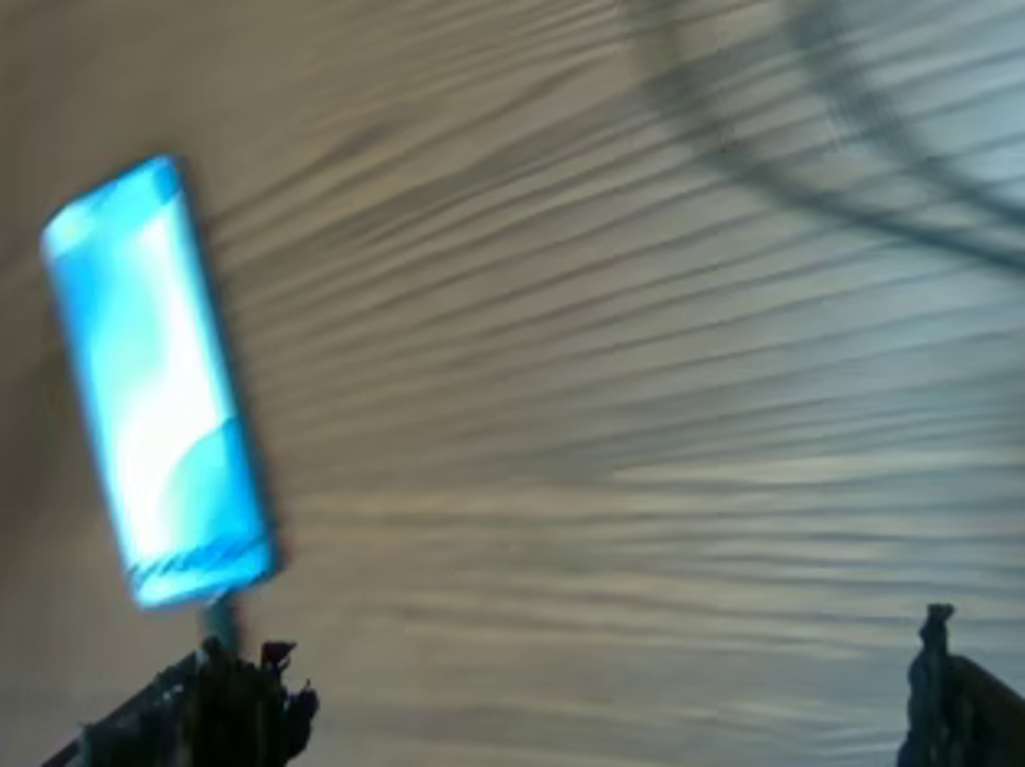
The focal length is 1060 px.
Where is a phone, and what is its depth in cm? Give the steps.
Position in the image: (115, 239)
Endpoints: (104, 187), (208, 595)
Apparent span = √((208 − 104)² + (595 − 187)²) = 421 px
Actual span ≈ 15.5 cm
Distance from the camera = focal length × actual span / apparent span = 1060 × 15.5 / 421 = 39.0 cm
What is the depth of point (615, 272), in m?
0.31
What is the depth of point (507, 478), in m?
0.33
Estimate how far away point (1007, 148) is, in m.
0.26
